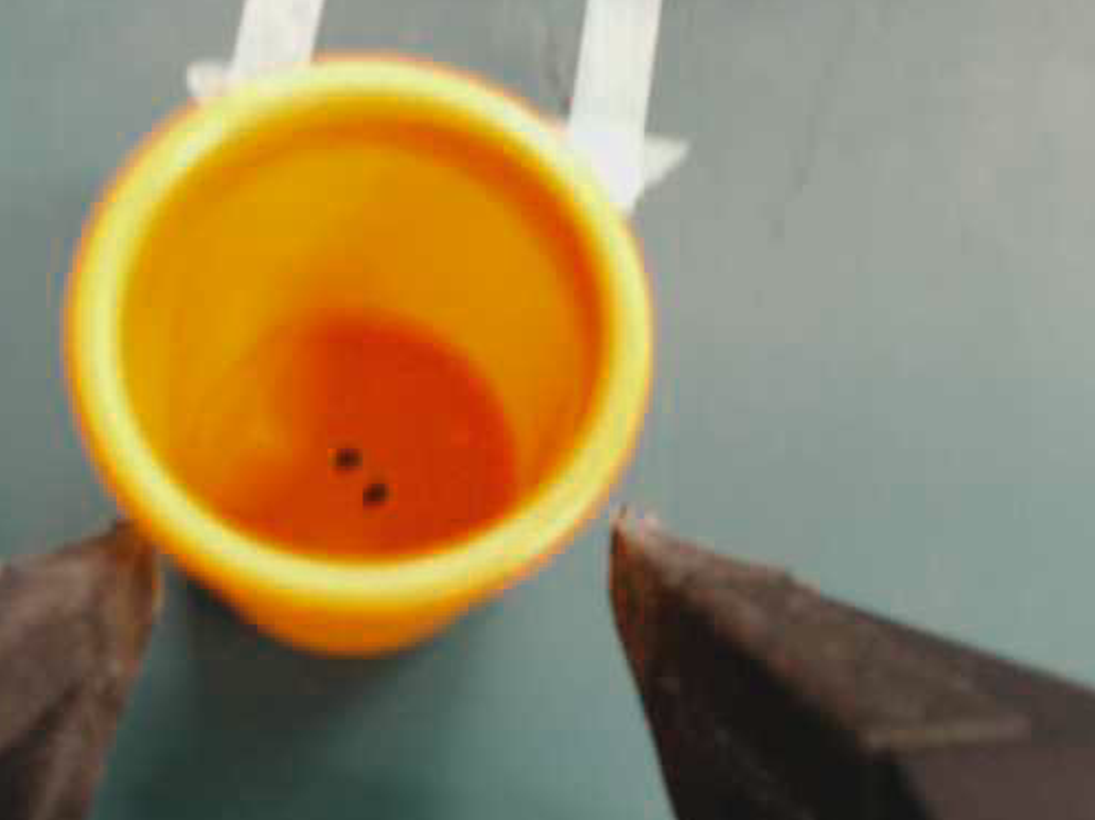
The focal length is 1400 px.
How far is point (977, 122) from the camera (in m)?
0.221
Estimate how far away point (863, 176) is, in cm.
21.7
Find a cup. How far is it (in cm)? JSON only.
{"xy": [361, 308], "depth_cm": 19.0}
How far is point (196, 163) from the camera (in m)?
0.147
